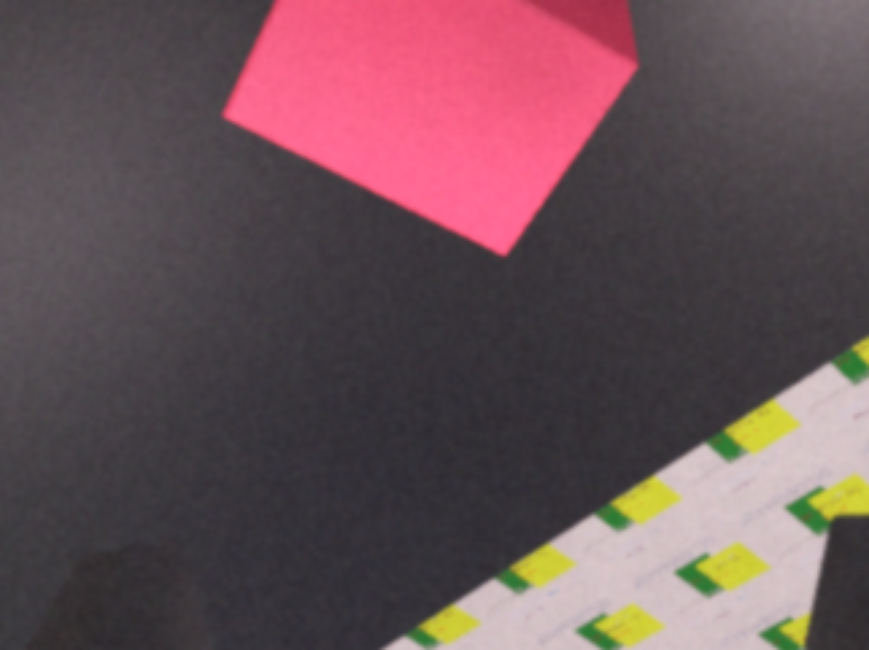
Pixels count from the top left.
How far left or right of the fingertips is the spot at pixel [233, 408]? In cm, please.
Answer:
left by 7.8 centimeters
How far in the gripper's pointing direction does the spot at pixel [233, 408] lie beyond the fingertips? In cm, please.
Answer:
14.5 centimeters
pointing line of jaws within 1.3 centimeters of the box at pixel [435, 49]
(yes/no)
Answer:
no
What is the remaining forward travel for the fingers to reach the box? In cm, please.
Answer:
9.3 centimeters
